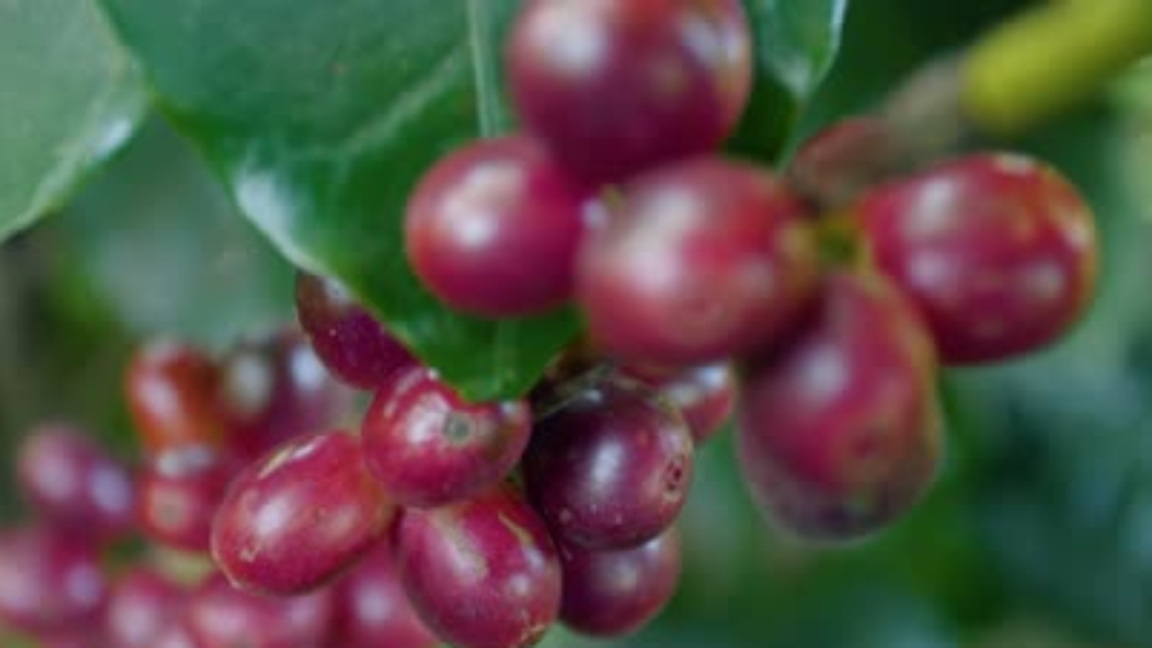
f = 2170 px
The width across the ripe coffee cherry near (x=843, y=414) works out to 1.2 centimeters.
